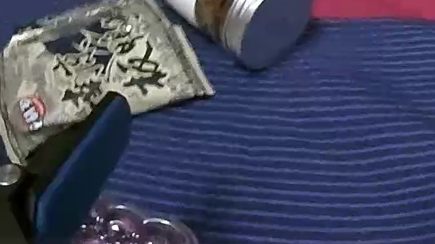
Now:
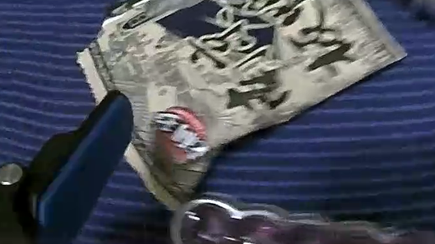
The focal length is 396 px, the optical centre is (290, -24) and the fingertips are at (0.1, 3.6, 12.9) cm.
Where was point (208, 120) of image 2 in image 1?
[48, 106]
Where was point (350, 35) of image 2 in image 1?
[167, 68]
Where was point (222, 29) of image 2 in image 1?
[79, 51]
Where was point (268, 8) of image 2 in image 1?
[114, 41]
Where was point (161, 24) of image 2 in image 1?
[45, 44]
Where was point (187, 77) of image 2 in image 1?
[47, 79]
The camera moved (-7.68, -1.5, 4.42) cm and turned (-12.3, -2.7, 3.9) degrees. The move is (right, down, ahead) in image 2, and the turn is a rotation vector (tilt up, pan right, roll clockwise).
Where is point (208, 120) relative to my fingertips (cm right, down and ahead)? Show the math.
Match in image 1: (48, 106)
Lens distortion: too large to triangulate
Depth by eye ≈ 12.8 cm
Right of the camera ≈ -2.8 cm
Down from the camera ≈ 4.9 cm
From the fingertips = (right, down, depth) − fingertips = (-2.8, 4.9, 12.8) − (0.1, 3.6, 12.9) = (-2.9, 1.3, -0.1) cm
Between the fingers? maybe
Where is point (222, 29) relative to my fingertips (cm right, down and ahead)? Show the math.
Match in image 1: (79, 51)
Lens distortion: too large to triangulate
Depth by eye ≈ 15.8 cm
Right of the camera = (x − centre x) × depth / focal length = (222 − 290) × 15.8 / 396 = -2.7 cm
Down from the camera = (y − centre y) × depth / focal length = (29 − (-24)) × 15.8 / 396 = 2.1 cm
From the fingertips = (right, down, depth) − fingertips = (-2.7, 2.1, 15.8) − (0.1, 3.6, 12.9) = (-2.8, -1.5, 2.9) cm
Between the fingers? no
